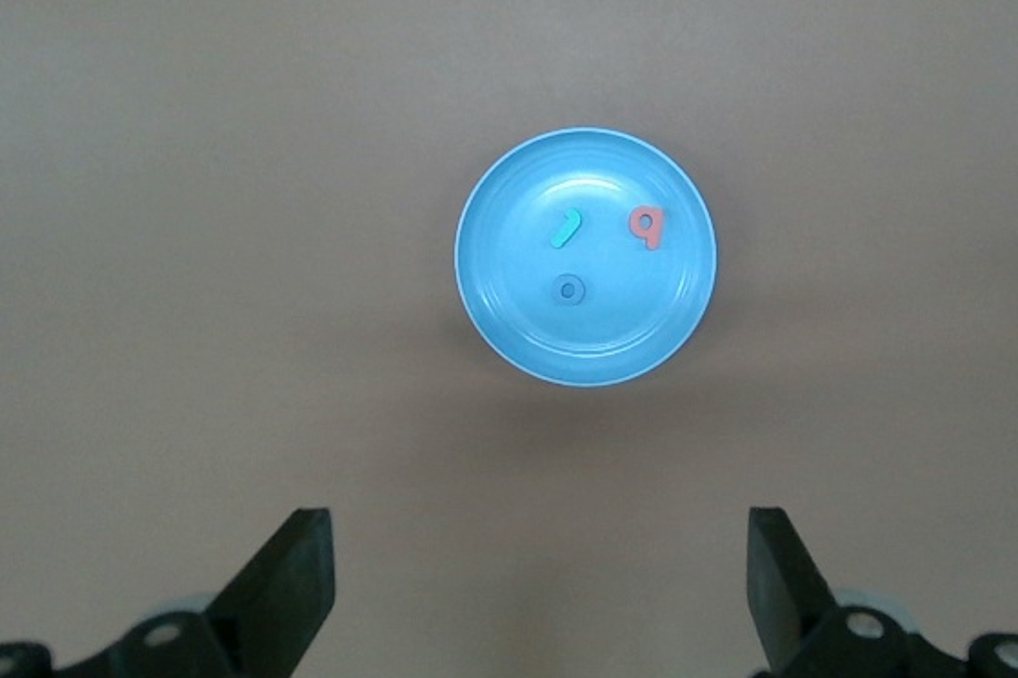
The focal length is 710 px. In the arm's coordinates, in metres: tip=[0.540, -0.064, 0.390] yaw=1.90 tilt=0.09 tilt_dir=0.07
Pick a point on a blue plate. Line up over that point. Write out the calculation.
Blue plate: pixel (584, 235)
Going straight down, the gripper lands at: (585, 251)
Error right in the image ≈ 0.000 m
Error up in the image ≈ 0.013 m
Image right, in the arm's axes = (cos(yaw), sin(yaw)) = (cos(1.90), sin(1.90)) = (-0.323, 0.946)
Image up, in the arm's axes = (-sin(yaw), cos(yaw)) = (-0.946, -0.323)
Move = error right · image right + error up · image up = 0.000 · (-0.323, 0.946) + 0.013 · (-0.946, -0.323) = (-0.012, -0.004) m
Goal = tip + move = (0.540, -0.064) + (-0.012, -0.004) = (0.528, -0.068) m
Distance to move = √((-0.012)² + (-0.004)²) = 0.013 m
Lined up already (within 0.02 m)? 0.013 < 0.02, so yes
